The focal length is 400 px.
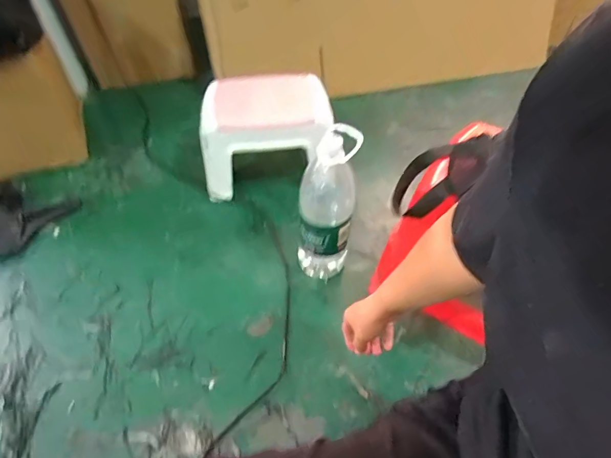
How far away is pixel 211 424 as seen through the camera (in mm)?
661

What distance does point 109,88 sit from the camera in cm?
132.1

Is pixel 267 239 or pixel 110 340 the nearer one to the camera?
pixel 110 340

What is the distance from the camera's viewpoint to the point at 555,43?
135.6 centimetres

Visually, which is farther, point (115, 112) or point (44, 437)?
point (115, 112)

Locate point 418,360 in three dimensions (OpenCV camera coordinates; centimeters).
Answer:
(20.7, 24.1, 73.0)

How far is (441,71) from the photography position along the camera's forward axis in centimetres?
156.7

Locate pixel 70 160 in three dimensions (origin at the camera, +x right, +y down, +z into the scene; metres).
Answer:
(-0.886, -0.258, 1.507)

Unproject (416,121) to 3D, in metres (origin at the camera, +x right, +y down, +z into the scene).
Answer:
(0.344, -0.334, 1.239)

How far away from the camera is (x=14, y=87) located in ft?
3.578

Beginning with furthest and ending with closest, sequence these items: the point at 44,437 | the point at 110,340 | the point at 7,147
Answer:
the point at 7,147 > the point at 110,340 > the point at 44,437

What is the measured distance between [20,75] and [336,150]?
3.106ft

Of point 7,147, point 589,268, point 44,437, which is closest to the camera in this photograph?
point 589,268

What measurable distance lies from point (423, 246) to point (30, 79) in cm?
115.7

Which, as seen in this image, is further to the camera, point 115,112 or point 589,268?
point 115,112

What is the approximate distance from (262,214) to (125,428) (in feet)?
1.642

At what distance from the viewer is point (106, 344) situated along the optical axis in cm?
74.5

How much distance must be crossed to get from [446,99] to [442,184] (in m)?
0.876

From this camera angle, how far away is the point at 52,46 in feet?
3.266

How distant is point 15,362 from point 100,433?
216 mm

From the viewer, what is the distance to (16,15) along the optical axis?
86.9 cm

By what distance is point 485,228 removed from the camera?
0.872 feet

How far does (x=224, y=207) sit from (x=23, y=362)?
0.488 meters
